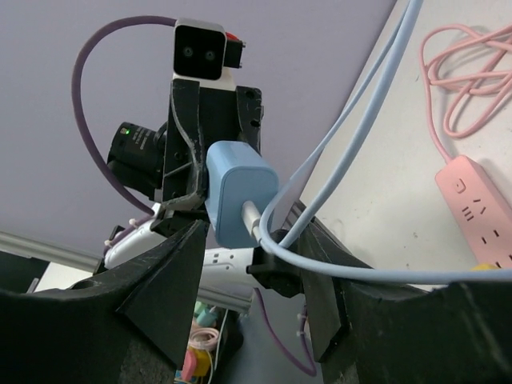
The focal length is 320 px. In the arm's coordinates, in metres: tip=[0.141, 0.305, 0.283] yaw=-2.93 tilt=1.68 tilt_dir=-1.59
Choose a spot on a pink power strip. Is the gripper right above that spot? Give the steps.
Pink power strip: pixel (482, 212)
Going straight down, the gripper lands at: (251, 229)
Offset right in the picture ≈ 0.013 m
Offset up in the picture ≈ 0.131 m
Picture right, in the arm's axes = (cos(yaw), sin(yaw)) = (cos(-2.93), sin(-2.93)) = (-0.978, -0.210)
Picture up, in the arm's axes = (-sin(yaw), cos(yaw)) = (0.210, -0.978)
Move = offset right × picture right + offset up × picture up = 0.013 × (-0.978, -0.210) + 0.131 × (0.210, -0.978) = (0.015, -0.131) m
Target = tip + move = (0.141, 0.305) + (0.015, -0.131) = (0.156, 0.174) m
Length of the move = √(0.015² + (-0.131)²) = 0.132 m
Lined up (within 0.02 m)? 0.132 ≥ 0.02, so no
